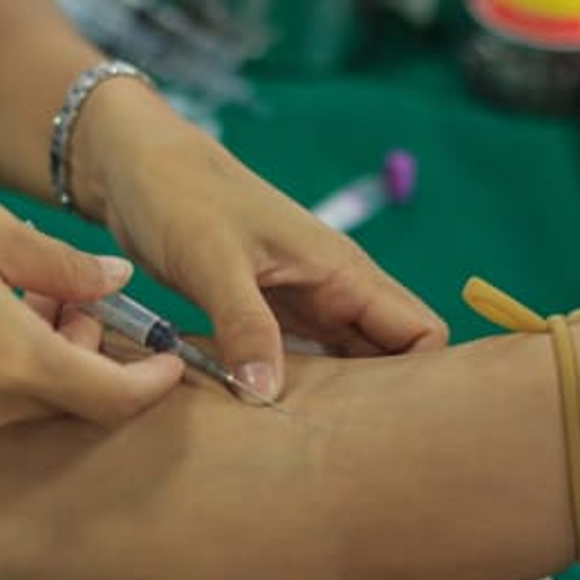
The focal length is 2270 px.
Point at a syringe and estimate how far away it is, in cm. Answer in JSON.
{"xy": [162, 339], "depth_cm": 79.8}
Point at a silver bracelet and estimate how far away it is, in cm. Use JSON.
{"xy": [70, 119], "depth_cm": 90.7}
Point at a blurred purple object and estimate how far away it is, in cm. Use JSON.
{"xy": [370, 193], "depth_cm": 111.0}
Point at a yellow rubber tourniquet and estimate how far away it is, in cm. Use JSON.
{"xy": [569, 363], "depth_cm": 76.4}
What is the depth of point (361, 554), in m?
0.770
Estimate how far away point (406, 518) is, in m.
0.768
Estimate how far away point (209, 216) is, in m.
0.832
